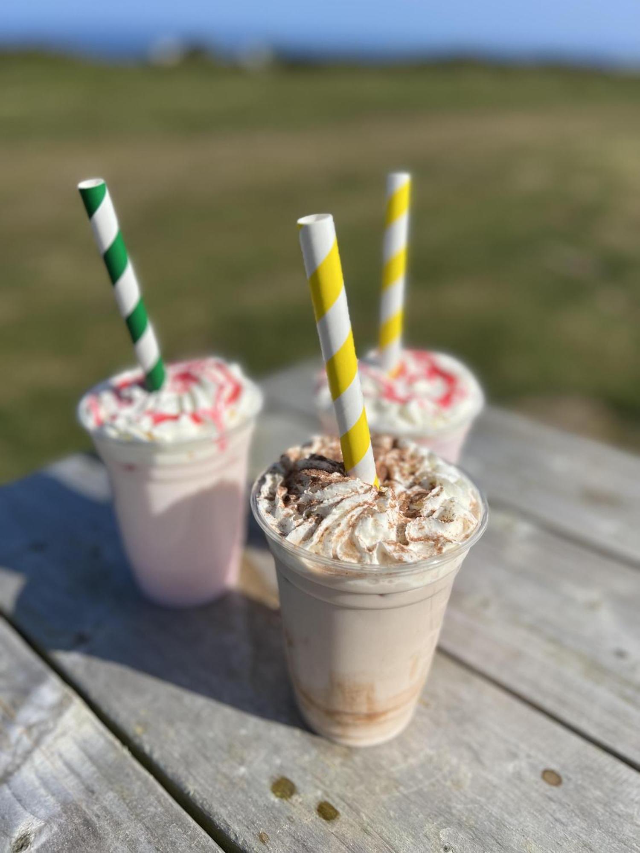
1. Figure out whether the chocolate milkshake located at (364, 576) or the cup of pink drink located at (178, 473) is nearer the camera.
the chocolate milkshake
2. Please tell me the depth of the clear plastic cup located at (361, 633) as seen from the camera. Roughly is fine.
approx. 44 cm
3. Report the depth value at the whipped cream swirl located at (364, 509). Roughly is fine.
approx. 43 cm
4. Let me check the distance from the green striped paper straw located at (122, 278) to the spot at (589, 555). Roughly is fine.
approx. 30 cm
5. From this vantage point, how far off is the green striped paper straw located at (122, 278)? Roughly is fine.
approx. 51 cm
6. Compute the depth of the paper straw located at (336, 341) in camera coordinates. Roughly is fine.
approx. 43 cm
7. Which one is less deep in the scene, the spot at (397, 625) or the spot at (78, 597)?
the spot at (397, 625)
